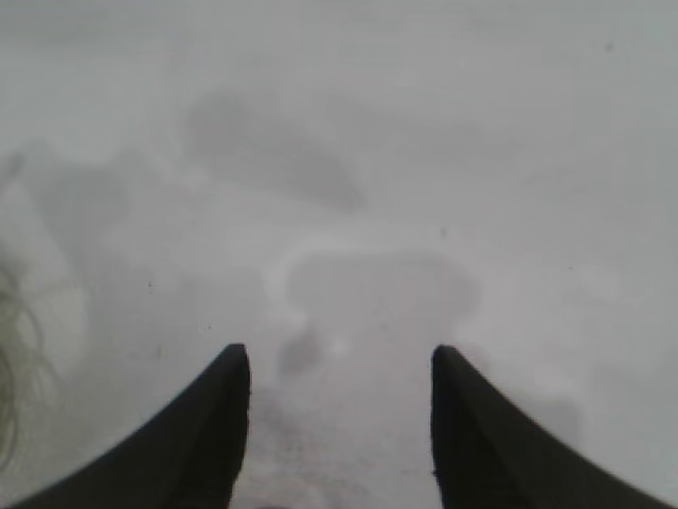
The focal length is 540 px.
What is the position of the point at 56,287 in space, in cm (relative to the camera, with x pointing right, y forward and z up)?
(-14.2, 27.3, -2.2)

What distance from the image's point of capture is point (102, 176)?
0.928 feet

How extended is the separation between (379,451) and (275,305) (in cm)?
8.1

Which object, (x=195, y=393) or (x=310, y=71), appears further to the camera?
(x=310, y=71)

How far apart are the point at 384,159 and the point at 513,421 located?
0.638 feet

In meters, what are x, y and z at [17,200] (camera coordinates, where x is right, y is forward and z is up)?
(-0.169, 0.285, 0.022)

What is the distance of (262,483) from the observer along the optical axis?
244mm

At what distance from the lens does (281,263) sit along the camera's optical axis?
26.4cm

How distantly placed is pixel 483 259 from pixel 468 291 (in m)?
0.017

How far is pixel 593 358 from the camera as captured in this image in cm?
24.3

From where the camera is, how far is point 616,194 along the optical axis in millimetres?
257

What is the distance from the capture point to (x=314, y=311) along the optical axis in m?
0.258

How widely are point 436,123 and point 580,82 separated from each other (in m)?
0.072

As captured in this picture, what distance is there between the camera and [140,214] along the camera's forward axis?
0.277m

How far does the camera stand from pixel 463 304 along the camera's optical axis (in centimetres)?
25.2

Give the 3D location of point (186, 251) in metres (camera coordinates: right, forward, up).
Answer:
(-0.077, 0.270, -0.004)

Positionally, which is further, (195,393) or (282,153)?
(282,153)

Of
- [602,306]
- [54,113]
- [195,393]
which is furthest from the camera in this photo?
[54,113]

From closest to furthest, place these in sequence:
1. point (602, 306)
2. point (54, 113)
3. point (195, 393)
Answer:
point (195, 393) < point (602, 306) < point (54, 113)

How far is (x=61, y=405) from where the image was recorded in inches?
10.24

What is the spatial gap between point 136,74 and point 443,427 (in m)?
0.260

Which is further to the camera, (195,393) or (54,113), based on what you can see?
(54,113)

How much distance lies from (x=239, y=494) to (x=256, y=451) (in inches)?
0.78
